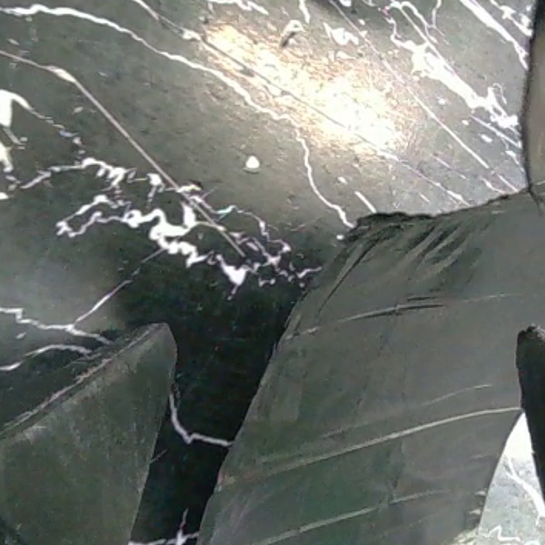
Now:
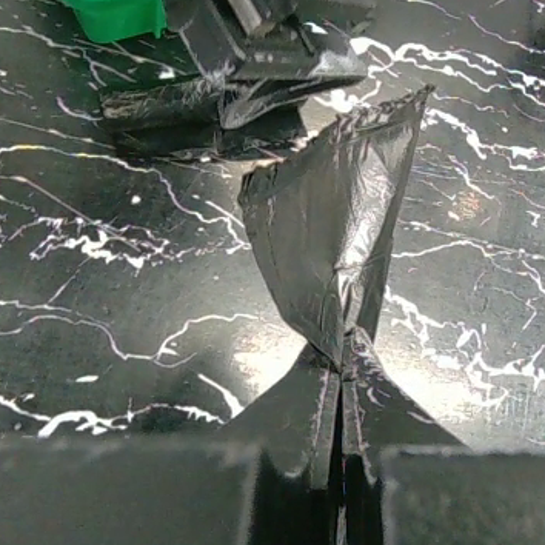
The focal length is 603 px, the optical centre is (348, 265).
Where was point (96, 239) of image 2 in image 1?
[177, 219]
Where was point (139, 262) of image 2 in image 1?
[239, 275]
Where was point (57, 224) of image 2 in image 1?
[116, 177]
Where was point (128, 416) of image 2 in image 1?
[177, 541]
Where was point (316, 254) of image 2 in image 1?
moved
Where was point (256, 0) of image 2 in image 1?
out of view
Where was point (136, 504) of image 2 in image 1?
on the gripper
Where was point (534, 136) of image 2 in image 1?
out of view
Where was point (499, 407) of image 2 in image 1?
out of view
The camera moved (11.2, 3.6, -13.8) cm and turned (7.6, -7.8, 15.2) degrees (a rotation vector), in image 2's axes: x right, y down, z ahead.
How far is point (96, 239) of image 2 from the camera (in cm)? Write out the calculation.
Same point in image 1: (177, 219)
Lens distortion: small
Without the rotation = (177, 219) rotated by (-7.6, 7.8, -15.2) degrees = (266, 333)
Disparity in x = 266 − 96 = 170 px
Pixels from centre = 266 − 348 = -82 px
Depth = (focal length × move right − pixels from centre × move ahead) / disparity = (603 × 11.2 − (-82) × (-13.8)) / 170 = (6753.6 − 1131.6) / 170 = 5622 / 170 = 33.1 cm
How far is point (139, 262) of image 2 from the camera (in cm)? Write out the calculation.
Same point in image 1: (239, 275)
Lens distortion: small
Without the rotation = (239, 275) rotated by (-7.6, 7.8, -15.2) degrees = (337, 372)
Disparity in x = 337 − 139 = 198 px
Pixels from centre = 337 − 348 = -11 px
Depth = (focal length × move right − pixels from centre × move ahead) / disparity = (603 × 11.2 − (-11) × (-13.8)) / 198 = (6753.6 − 151.8) / 198 = 6601.8 / 198 = 33.3 cm
